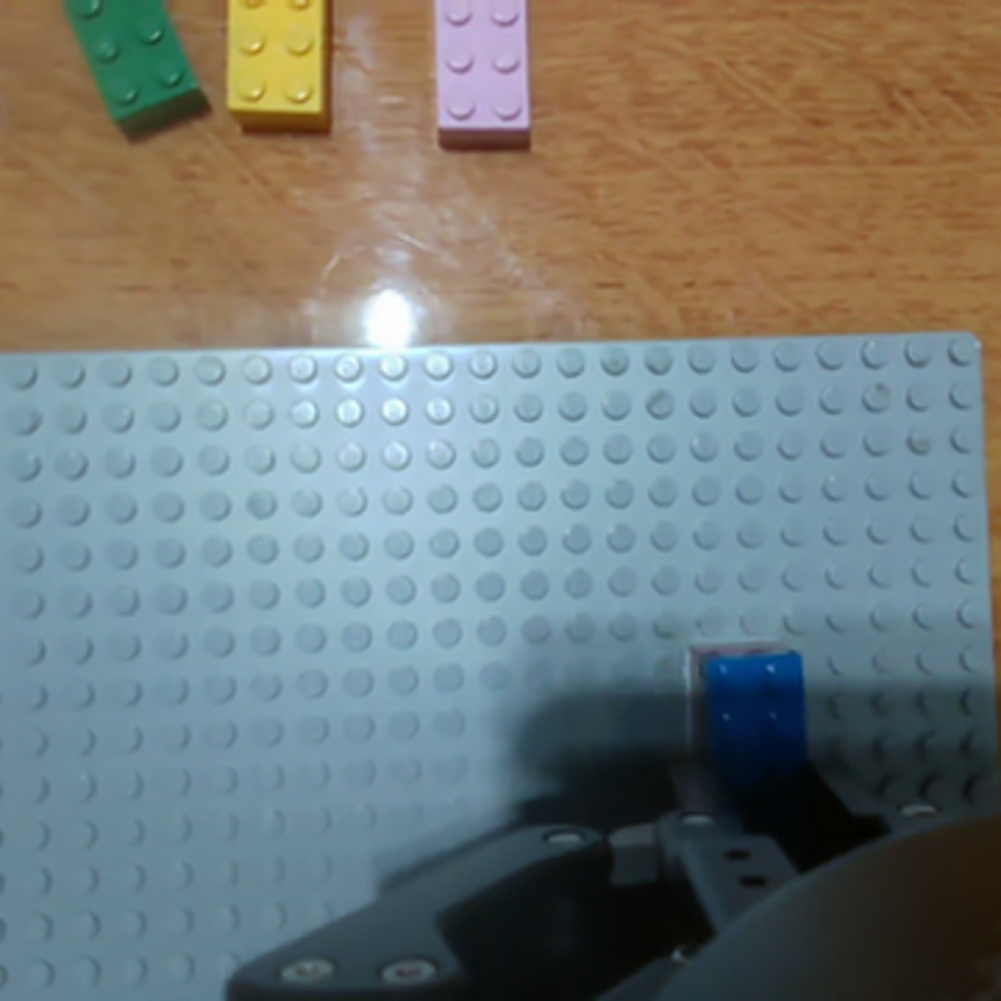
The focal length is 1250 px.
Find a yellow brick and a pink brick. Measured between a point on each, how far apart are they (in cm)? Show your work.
Yellow brick: at (279, 65), depth ≈ 21.7 cm
Pink brick: at (485, 68), depth ≈ 21.9 cm
Difference in the image plane ≈ 3.5 cm
Depth difference = 21.9 - 21.7 = 0.2 cm
Straight-line distance = sqrt(difference in the image plane^2 + depth difference^2) = sqrt(3.5^2 + 0.2^2) = 3.5 cm
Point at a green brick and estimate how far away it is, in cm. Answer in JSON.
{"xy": [134, 65], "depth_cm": 21.6}
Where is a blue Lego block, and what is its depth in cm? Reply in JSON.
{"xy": [757, 715], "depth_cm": 21.7}
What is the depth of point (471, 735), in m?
0.23
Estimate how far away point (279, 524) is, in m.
0.22
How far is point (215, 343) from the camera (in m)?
0.23
